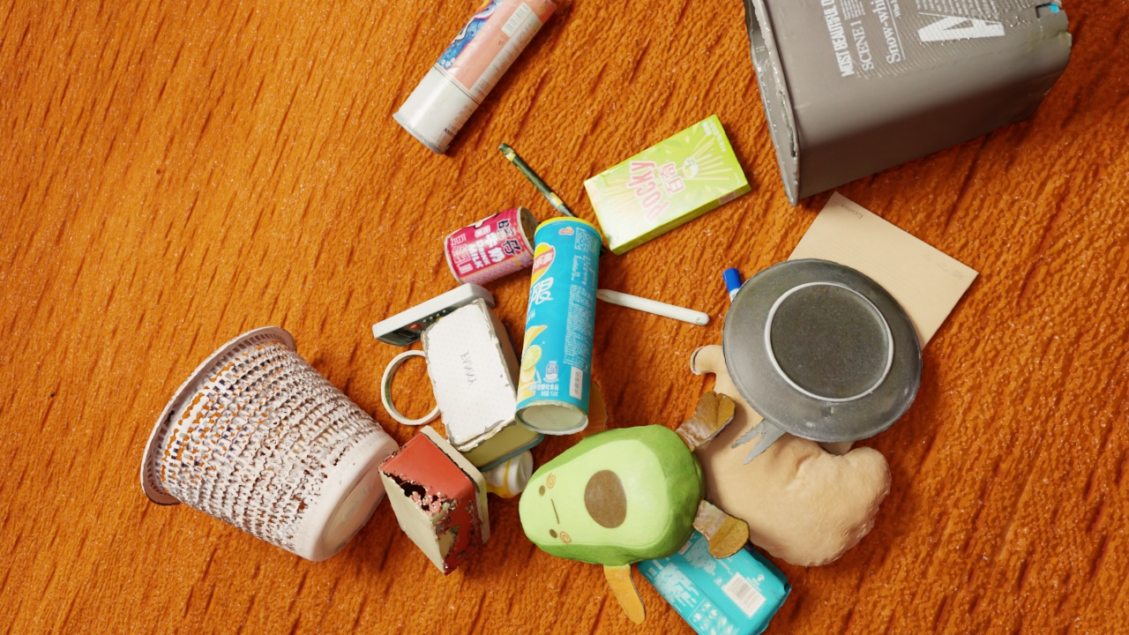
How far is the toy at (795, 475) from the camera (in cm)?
74.8
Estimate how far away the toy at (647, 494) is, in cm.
75.0
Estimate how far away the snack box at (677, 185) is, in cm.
84.4
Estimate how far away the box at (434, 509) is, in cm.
80.9
